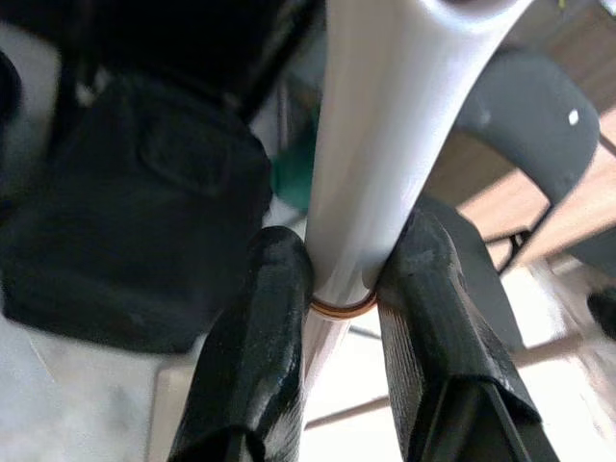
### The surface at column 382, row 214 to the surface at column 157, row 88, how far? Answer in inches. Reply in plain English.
The straight-line distance between the surface at column 382, row 214 and the surface at column 157, row 88 is 33.6 inches.

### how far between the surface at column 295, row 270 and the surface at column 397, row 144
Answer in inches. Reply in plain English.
Going straight from the surface at column 295, row 270 to the surface at column 397, row 144 covers 1.3 inches.

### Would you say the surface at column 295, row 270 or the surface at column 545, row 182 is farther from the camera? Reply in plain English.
Between the surface at column 295, row 270 and the surface at column 545, row 182, the one lying at greater depth is the surface at column 545, row 182.

